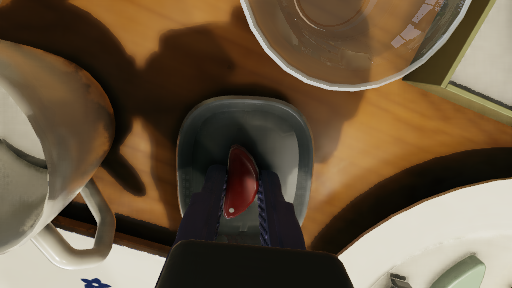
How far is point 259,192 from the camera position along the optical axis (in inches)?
5.94

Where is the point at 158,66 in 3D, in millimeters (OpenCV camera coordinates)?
(-57, -45, 155)

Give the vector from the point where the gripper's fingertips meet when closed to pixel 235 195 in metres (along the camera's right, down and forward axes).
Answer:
(-0.004, 0.008, -0.009)

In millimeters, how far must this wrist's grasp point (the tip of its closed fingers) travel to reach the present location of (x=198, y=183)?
29

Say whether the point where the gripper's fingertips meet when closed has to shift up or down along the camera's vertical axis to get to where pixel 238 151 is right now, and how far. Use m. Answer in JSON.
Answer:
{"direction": "up", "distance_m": 0.018}

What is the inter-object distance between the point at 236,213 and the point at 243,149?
0.133 feet

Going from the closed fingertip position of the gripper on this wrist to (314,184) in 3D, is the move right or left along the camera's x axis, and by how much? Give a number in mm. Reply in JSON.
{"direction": "right", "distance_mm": 49}

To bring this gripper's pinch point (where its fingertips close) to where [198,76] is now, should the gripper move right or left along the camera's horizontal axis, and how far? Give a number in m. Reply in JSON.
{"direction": "left", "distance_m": 0.026}

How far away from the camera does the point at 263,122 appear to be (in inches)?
6.28

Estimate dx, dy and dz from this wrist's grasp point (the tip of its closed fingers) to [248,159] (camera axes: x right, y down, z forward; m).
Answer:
(0.004, -0.014, -0.015)

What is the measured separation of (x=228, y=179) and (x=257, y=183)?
0.68 inches

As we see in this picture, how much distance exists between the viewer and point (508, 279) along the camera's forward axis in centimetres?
20.5

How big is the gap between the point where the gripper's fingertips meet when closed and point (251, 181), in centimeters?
1.3

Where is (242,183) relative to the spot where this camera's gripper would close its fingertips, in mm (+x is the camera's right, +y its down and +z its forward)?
(1, 1, -11)

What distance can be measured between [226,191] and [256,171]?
0.072 ft

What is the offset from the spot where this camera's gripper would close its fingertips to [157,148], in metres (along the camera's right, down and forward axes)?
(-0.055, -0.020, 0.004)

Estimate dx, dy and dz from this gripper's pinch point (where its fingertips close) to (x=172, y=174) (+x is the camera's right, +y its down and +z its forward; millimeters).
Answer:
(-47, -2, 10)

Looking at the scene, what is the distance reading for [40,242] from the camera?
114mm

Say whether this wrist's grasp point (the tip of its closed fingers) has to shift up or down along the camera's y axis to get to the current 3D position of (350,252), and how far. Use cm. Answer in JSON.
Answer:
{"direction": "down", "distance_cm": 4.4}

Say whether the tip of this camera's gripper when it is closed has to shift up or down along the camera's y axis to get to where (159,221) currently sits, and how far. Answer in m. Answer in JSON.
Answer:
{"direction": "down", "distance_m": 0.033}
